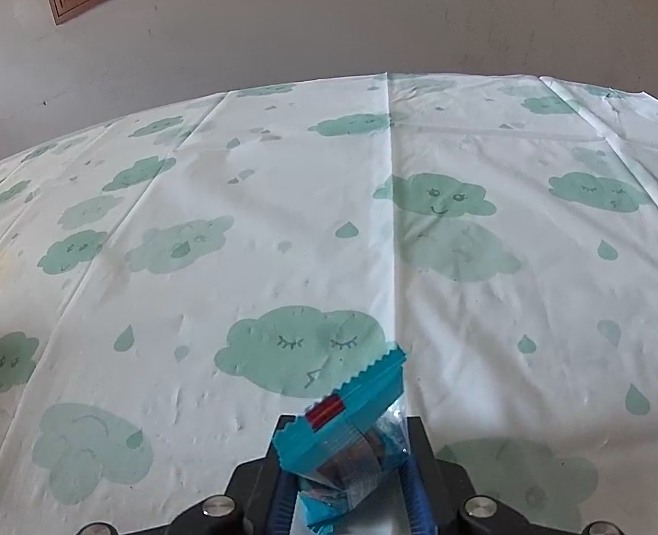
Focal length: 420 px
Q1. I need to know: is point <421, 153> over 44 cm from the camera?
A) Yes B) No
A1. B) No

Q2. From this vantage point, how far off is point <427, 95>?
A) 54.1 cm B) 83.3 cm C) 35.2 cm
A2. C) 35.2 cm

Q3. Which one is closer to the lens, point <320, 237> or point <76, 523>, in this image?
A) point <76, 523> B) point <320, 237>
A3. A) point <76, 523>

Q4. Relative to the camera, is point <542, 399> farther off than point <657, 164>?
A) Yes B) No
A4. B) No

Q5. How far away from the viewer does point <633, 347> sit?
A) 6.1 cm B) 2.8 cm C) 13.4 cm D) 1.3 cm
A5. C) 13.4 cm

Q6. Q: distance between point <633, 347> and point <542, 399>?
A) 5.2 cm B) 25.2 cm C) 14.9 cm D) 8.8 cm
A6. A) 5.2 cm

